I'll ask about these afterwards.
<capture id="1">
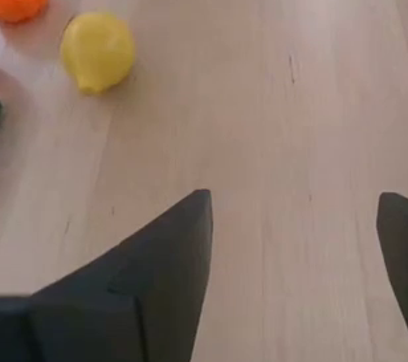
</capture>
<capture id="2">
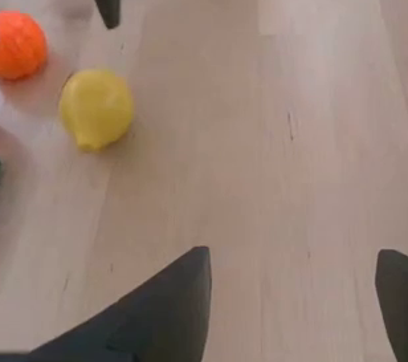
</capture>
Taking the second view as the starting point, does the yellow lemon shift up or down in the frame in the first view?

up

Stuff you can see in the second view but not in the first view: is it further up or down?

up

